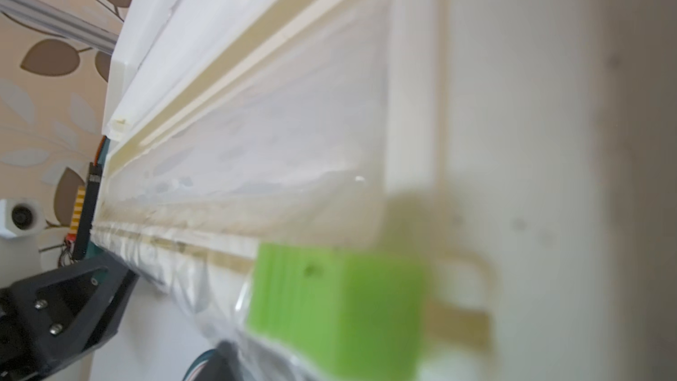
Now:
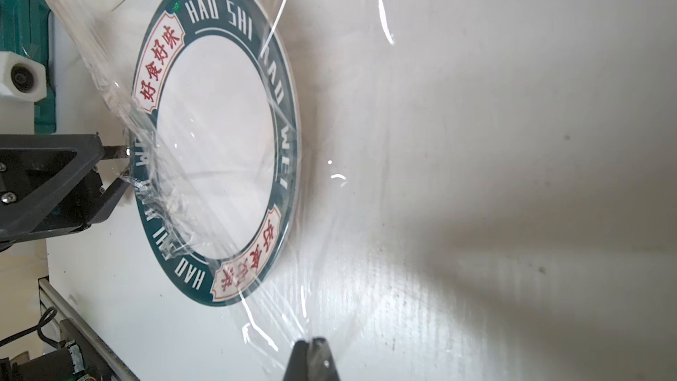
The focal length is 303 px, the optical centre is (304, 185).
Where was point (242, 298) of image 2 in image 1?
out of view
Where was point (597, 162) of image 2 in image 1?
out of view
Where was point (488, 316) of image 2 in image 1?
out of view
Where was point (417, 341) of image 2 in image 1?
out of view
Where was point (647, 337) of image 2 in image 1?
out of view
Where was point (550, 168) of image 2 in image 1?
out of view
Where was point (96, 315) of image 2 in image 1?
out of view
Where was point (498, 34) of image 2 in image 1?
out of view
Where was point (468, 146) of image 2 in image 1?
out of view
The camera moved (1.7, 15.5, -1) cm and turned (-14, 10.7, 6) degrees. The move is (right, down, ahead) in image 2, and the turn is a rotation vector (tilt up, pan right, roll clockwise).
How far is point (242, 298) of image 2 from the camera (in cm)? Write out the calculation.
In image 1: out of view, so can't triangulate
Depth ≈ 17.5 cm
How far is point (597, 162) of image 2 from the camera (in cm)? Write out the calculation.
In image 1: out of view, so can't triangulate
Depth ≈ 8.2 cm
